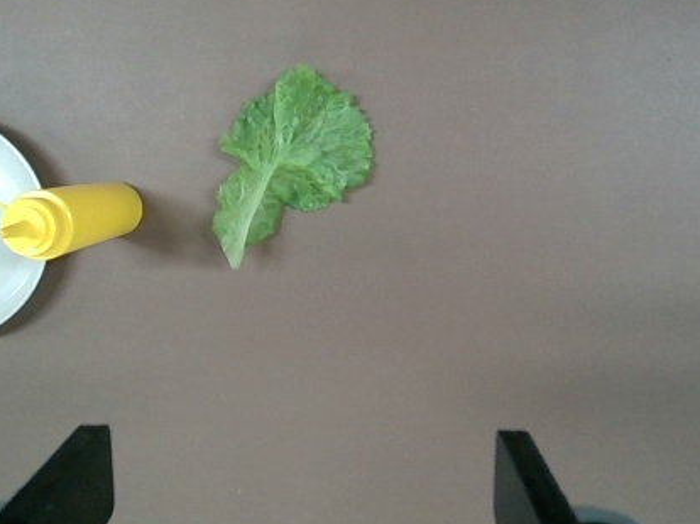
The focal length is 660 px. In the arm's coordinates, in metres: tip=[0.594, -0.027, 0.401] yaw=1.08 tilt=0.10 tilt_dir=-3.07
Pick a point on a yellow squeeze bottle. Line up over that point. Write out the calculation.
Yellow squeeze bottle: at (49, 222)
Going straight down, the gripper lands at: (360, 260)
Gap right in the picture ≈ -0.199 m
Gap up in the picture ≈ 0.043 m
Picture right, in the arm's axes = (cos(yaw), sin(yaw)) = (cos(1.08), sin(1.08)) = (0.471, 0.882)
Picture up, in the arm's axes = (-sin(yaw), cos(yaw)) = (-0.882, 0.471)
Move = gap right * picture right + gap up * picture up = -0.199 * (0.471, 0.882) + 0.043 * (-0.882, 0.471) = (-0.132, -0.155) m
Goal = tip + move = (0.594, -0.027) + (-0.132, -0.155) = (0.462, -0.182) m
Distance to move = sqrt((-0.132)^2 + (-0.155)^2) = 0.204 m
Lined up to begin with (within 0.02 m)? 0.204 >= 0.02, so no
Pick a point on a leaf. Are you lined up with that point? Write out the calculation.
Leaf: at (301, 146)
Going straight down, the gripper lands at: (360, 260)
Gap right in the picture ≈ -0.048 m
Gap up in the picture ≈ 0.098 m
Picture right, in the arm's axes = (cos(yaw), sin(yaw)) = (cos(1.08), sin(1.08)) = (0.471, 0.882)
Picture up, in the arm's axes = (-sin(yaw), cos(yaw)) = (-0.882, 0.471)
Move = gap right * picture right + gap up * picture up = -0.048 * (0.471, 0.882) + 0.098 * (-0.882, 0.471) = (-0.109, 0.004) m
Goal = tip + move = (0.594, -0.027) + (-0.109, 0.004) = (0.485, -0.023) m
Distance to move = sqrt((-0.109)^2 + 0.004^2) = 0.109 m
Lined up (within 0.02 m)? 0.109 >= 0.02, so no
